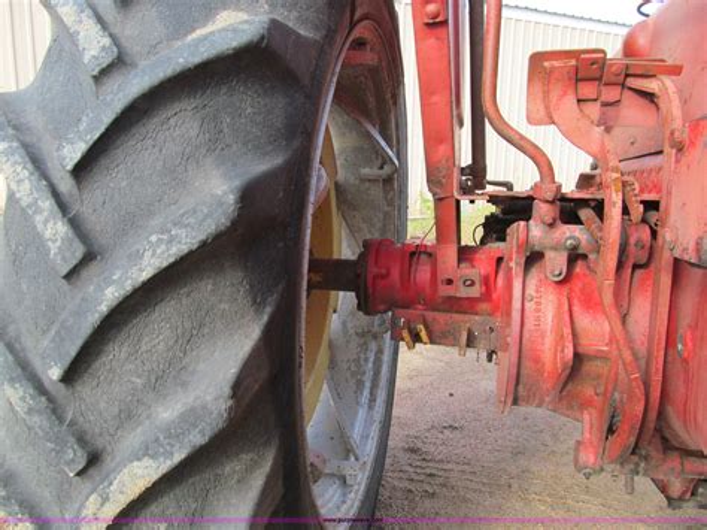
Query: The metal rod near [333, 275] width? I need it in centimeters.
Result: Approximately 6.5 cm.
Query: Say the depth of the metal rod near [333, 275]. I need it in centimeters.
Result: The depth is 198.3 cm.
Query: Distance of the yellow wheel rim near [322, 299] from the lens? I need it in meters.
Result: Somewhere near 2.374 m.
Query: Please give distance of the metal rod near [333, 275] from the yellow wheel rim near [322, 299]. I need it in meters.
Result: approx 0.398 m
